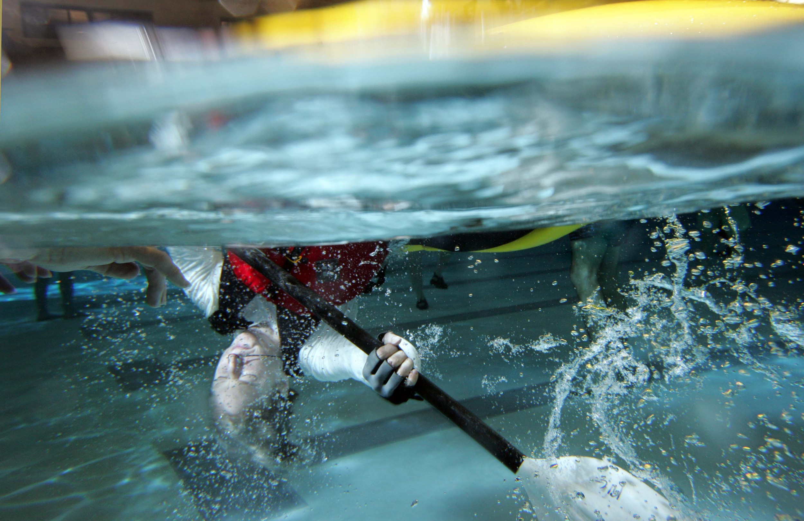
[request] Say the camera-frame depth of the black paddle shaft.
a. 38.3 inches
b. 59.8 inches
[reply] a. 38.3 inches
